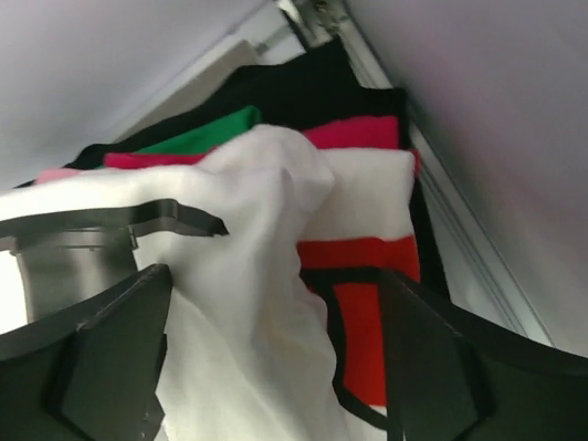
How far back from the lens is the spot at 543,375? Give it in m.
Relative to the camera, the spot at 543,375 sits at a depth of 0.061 m.
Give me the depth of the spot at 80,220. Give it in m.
From the lens, the spot at 80,220 is about 0.131 m away.
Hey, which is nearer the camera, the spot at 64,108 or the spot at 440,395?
Of the spot at 64,108 and the spot at 440,395, the shallower in depth is the spot at 440,395.
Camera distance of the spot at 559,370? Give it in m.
The distance from the camera to the spot at 559,370 comes out to 0.065 m.
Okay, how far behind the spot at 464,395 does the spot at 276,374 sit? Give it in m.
Taking the spot at 464,395 as the reference, the spot at 276,374 is farther away by 0.038 m.
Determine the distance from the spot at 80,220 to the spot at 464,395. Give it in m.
As the crow flies, the spot at 80,220 to the spot at 464,395 is 0.115 m.
